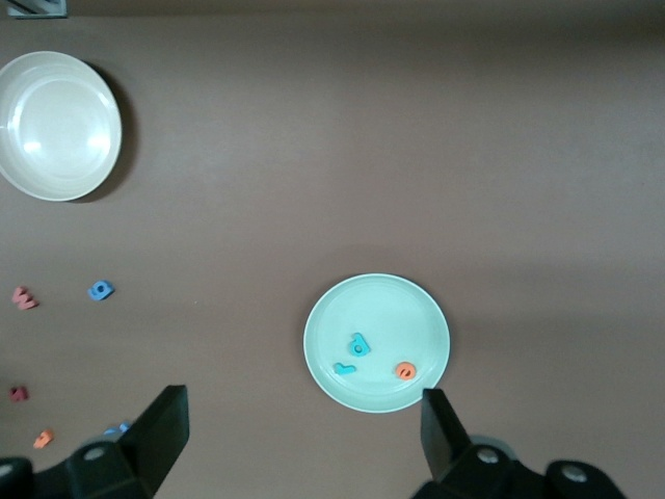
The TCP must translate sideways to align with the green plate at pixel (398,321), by 0.103m right.
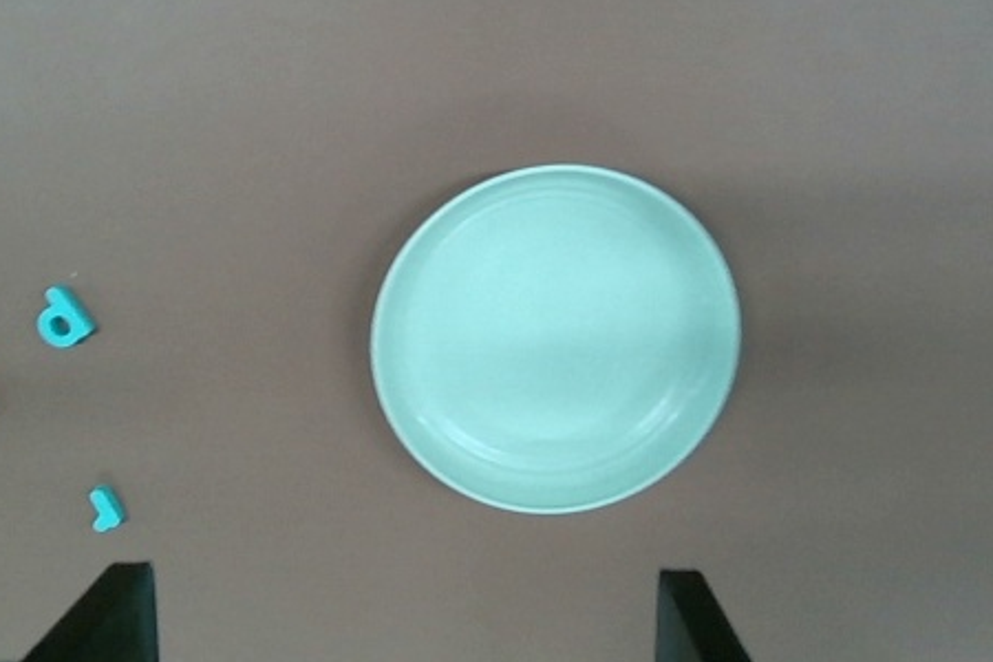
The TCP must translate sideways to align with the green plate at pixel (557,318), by 0.062m right.
